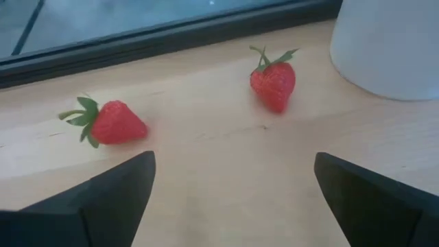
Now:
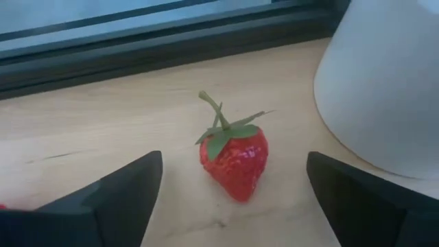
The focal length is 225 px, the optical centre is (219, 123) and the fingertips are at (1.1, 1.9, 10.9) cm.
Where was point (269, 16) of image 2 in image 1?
[285, 5]
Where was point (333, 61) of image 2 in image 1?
[343, 26]
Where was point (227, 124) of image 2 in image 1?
[269, 62]
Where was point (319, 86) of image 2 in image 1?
[334, 46]
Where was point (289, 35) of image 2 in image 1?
[305, 15]
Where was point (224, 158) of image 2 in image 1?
[268, 75]
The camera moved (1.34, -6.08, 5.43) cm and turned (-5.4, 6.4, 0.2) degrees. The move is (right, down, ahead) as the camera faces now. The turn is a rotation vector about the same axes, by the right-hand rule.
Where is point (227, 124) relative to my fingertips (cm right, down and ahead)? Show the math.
In image 1: (269, 62)
Lens distortion: small
Without the rotation = (269, 62) rotated by (5.4, -6.4, -0.2) degrees = (244, 40)
Shift in y = 40 - 124 = -84 px
Pixels from centre = 40 - 123 = -83 px
Depth = (focal length × move down - pixels from centre × move ahead) / shift = (225 × (-6.08) - (-83) × 5.43) / (-84) = (-1368 - (-450.69)) / (-84) = -917.31 / (-84) = 10.9 cm
Right of the camera = (x - centre x) × depth / focal length = (227 - 219) × 10.9 / 225 = 0.4 cm
Down from the camera = (y - centre y) × depth / focal length = (124 - 123) × 10.9 / 225 = 0.0 cm
From the fingertips = (right, down, depth) - fingertips = (0.4, 0.0, 10.9) - (1.1, 1.9, 10.9) = (-0.7, -1.9, 0.0) cm
Would closing now pinch that exact spot? maybe
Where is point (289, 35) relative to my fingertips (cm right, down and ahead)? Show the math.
In image 1: (305, 15)
Lens distortion: small
Without the rotation = (305, 15) rotated by (5.4, -6.4, -0.2) degrees = (280, -8)
Shift in y = -8 - 35 = -43 px
Pixels from centre = -8 - 123 = -131 px
Depth = (focal length × move down - pixels from centre × move ahead) / shift = (225 × (-6.08) - (-131) × 5.43) / (-43) = (-1368 - (-711.33)) / (-43) = -656.67 / (-43) = 15.3 cm
Right of the camera = (x - centre x) × depth / focal length = (289 - 219) × 15.3 / 225 = 4.8 cm
Down from the camera = (y - centre y) × depth / focal length = (35 - 123) × 15.3 / 225 = -6.0 cm
From the fingertips = (right, down, depth) - fingertips = (4.8, -6.0, 15.3) - (1.1, 1.9, 10.9) = (3.7, -7.9, 4.4) cm
Would closing now pinch that exact spot? no
